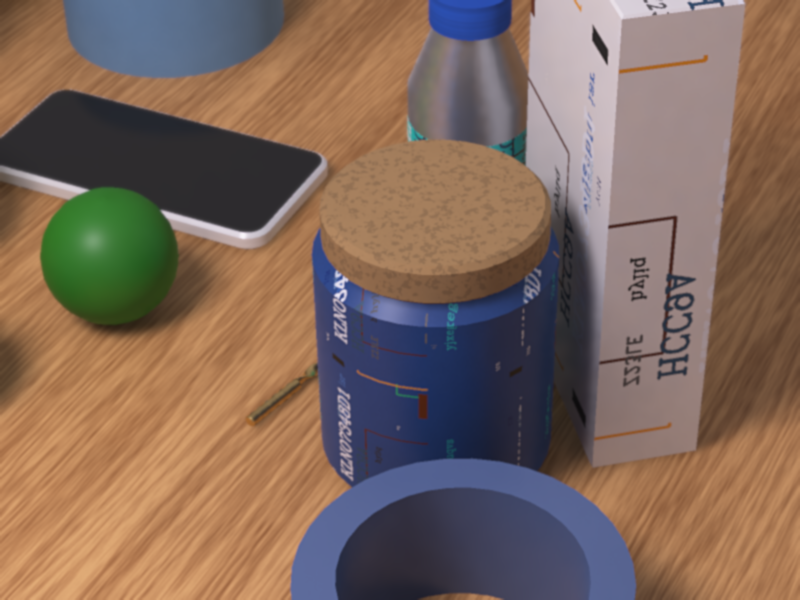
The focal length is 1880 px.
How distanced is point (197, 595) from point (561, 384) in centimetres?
15.9

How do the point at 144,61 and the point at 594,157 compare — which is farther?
the point at 144,61

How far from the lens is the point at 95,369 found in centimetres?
71.1

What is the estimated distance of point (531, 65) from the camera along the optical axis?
664mm

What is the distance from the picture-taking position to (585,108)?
0.605m

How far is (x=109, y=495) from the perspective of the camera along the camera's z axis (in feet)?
2.156

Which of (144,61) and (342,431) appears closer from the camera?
(342,431)

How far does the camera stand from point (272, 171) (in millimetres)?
800

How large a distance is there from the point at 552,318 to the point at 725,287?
14.6cm

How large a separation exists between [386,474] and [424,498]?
1.5cm

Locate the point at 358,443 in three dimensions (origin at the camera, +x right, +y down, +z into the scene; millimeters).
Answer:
(-14, 48, 634)

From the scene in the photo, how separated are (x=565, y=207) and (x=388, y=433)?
0.101 m

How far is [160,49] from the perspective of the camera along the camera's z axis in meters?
0.868

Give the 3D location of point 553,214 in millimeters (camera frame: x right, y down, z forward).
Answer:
(54, -30, 665)

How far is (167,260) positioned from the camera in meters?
0.712

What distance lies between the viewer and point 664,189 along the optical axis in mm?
595

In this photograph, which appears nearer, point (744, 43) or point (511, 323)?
point (511, 323)

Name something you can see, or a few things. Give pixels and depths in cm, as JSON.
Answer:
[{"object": "box", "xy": [633, 206], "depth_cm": 59.6}, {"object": "phone", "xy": [162, 165], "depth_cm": 80.5}]
